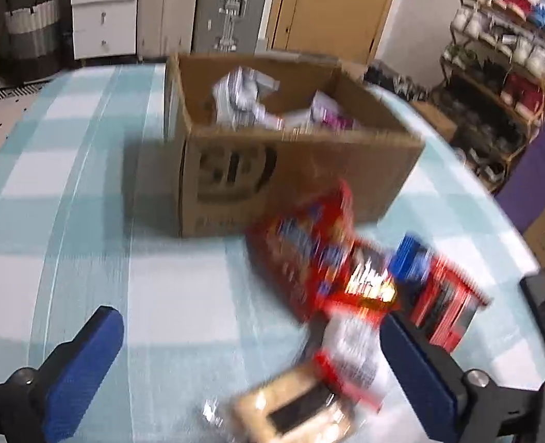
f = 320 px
Query: Find the real distance, not the image one, between pixel x=237, y=85 and pixel x=40, y=14.
[a] 1097 millimeters
[b] 1613 millimeters
[c] 508 millimeters
[d] 747 millimeters
Result: [b] 1613 millimeters
Query: depth from camera for pixel x=227, y=11
[a] 4827 millimeters
[b] 2554 millimeters
[c] 1351 millimeters
[d] 715 millimeters
Result: [c] 1351 millimeters
Query: I need to know which is nearer the camera, pixel x=237, y=85 or pixel x=40, y=14.
[a] pixel x=40, y=14
[b] pixel x=237, y=85
Result: [b] pixel x=237, y=85
Query: What distance is pixel x=7, y=248 from the camera at?
[a] 95 millimeters
[b] 207 millimeters
[c] 452 millimeters
[d] 990 millimeters
Result: [b] 207 millimeters
Query: dist pixel x=378, y=124 to pixel x=183, y=25?
[a] 1491 millimeters
[b] 2803 millimeters
[c] 5273 millimeters
[d] 793 millimeters
Result: [a] 1491 millimeters
Query: What's the distance between pixel x=227, y=11 and pixel x=409, y=248?
[a] 3132 millimeters
[b] 1569 millimeters
[c] 786 millimeters
Result: [b] 1569 millimeters
Query: Which is more close to camera, pixel x=183, y=25 or pixel x=409, y=248?
[a] pixel x=183, y=25
[b] pixel x=409, y=248
Result: [b] pixel x=409, y=248
